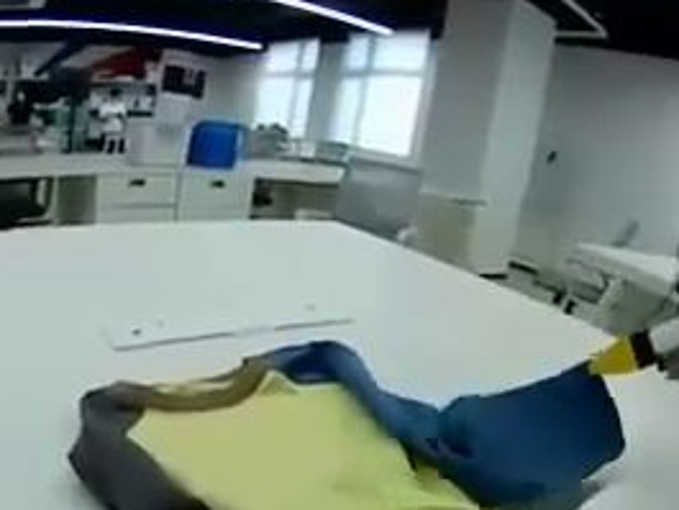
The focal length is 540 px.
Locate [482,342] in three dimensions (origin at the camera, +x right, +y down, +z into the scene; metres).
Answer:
(0.186, 0.108, 0.676)

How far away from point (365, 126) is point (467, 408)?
6.242 m

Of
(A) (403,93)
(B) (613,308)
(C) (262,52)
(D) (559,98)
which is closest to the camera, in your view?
(B) (613,308)

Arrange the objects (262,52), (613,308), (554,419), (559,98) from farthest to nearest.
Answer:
(262,52)
(559,98)
(613,308)
(554,419)

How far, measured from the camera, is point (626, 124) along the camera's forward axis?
183.25 inches

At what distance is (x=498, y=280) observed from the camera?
15.839 ft

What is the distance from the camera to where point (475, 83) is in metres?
4.492

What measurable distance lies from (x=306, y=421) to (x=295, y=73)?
6.941 m

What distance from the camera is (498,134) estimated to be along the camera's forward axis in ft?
14.521

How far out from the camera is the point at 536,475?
1.115 feet

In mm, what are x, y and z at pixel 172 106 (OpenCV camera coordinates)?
(-802, -764, 2525)

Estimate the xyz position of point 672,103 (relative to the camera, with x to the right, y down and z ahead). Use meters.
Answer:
(3.088, -1.627, 4.323)

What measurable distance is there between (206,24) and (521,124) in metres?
4.241

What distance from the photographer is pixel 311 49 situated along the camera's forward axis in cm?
675.6

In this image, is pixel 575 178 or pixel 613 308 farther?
pixel 575 178

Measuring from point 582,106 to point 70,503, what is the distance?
564.9 centimetres

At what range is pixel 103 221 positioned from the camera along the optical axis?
7.441ft

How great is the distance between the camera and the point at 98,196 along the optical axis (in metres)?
2.229

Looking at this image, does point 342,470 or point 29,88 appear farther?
point 29,88

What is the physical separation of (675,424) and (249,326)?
508 mm

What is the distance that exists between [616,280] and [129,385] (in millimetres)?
2477

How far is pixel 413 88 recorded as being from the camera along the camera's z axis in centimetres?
597.6

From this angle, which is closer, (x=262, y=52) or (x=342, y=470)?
(x=342, y=470)
